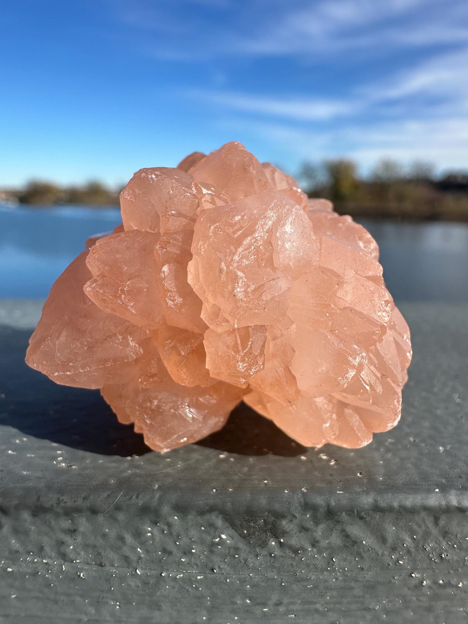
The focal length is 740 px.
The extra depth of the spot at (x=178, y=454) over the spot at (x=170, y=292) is two centimetres.
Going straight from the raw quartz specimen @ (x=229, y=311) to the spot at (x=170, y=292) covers one centimetre.
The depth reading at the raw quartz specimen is thirteen centimetres.
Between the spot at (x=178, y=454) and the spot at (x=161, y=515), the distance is two centimetres.
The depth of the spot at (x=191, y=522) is fourteen centimetres.
